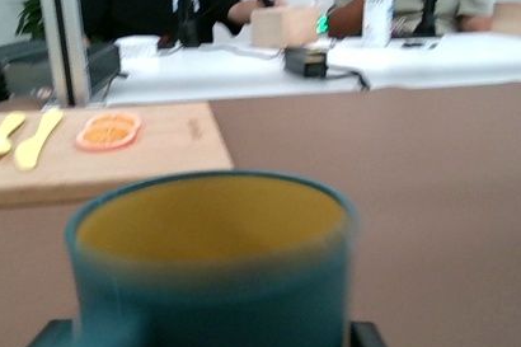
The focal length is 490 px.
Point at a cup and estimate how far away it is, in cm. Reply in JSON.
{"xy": [206, 343], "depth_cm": 10.9}
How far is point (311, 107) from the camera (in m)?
0.649
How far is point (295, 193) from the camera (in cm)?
15.9
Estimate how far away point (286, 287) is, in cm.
11.2
